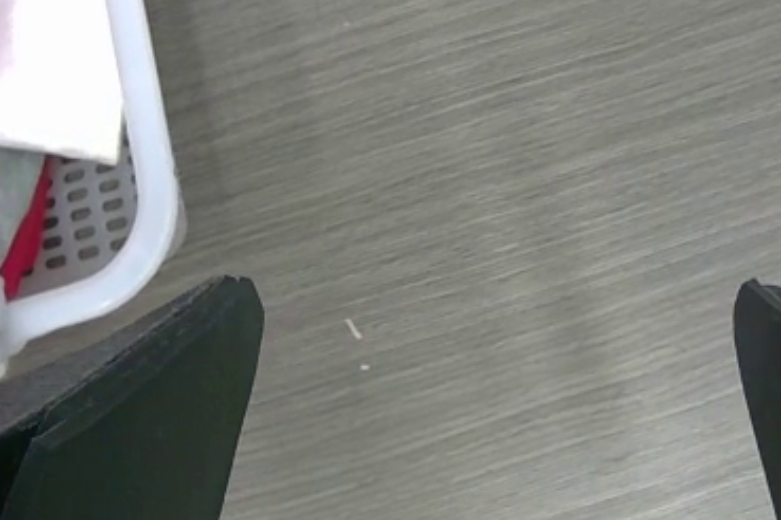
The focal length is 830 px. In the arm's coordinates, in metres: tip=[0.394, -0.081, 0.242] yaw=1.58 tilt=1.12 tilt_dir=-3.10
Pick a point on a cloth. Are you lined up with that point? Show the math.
Cloth: pixel (34, 85)
Spot straight below the gripper: (535, 361)
Error right in the picture: about -0.187 m
Error up in the picture: about 0.101 m
Picture right, in the arm's axes = (cos(yaw), sin(yaw)) = (cos(1.58), sin(1.58)) = (-0.009, 1.000)
Picture up, in the arm's axes = (-sin(yaw), cos(yaw)) = (-1.000, -0.009)
Move = error right * picture right + error up * picture up = -0.187 * (-0.009, 1.000) + 0.101 * (-1.000, -0.009) = (-0.099, -0.188) m
Goal = tip + move = (0.394, -0.081) + (-0.099, -0.188) = (0.295, -0.269) m
Distance to move = sqrt((-0.099)^2 + (-0.188)^2) = 0.212 m
Lined up (within 0.02 m)? 0.212 >= 0.02, so no
